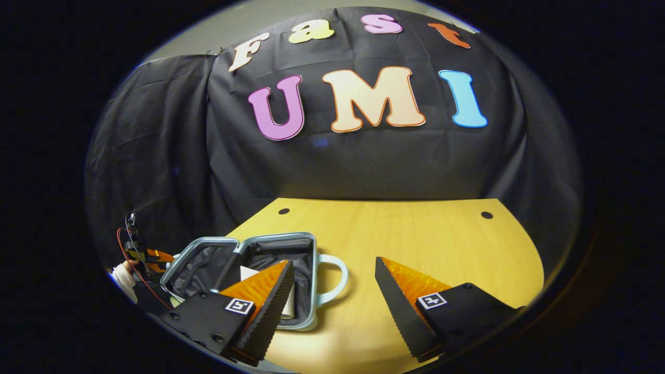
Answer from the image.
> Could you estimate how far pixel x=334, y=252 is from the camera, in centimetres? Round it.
Its depth is about 47 centimetres.
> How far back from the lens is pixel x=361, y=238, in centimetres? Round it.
Approximately 52 centimetres.
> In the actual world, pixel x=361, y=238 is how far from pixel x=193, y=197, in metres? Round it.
Around 0.96 metres, point to point.
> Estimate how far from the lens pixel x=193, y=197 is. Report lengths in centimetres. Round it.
Approximately 73 centimetres.
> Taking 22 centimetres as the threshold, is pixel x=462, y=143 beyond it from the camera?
Yes.
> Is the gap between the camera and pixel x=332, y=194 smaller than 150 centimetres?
Yes.
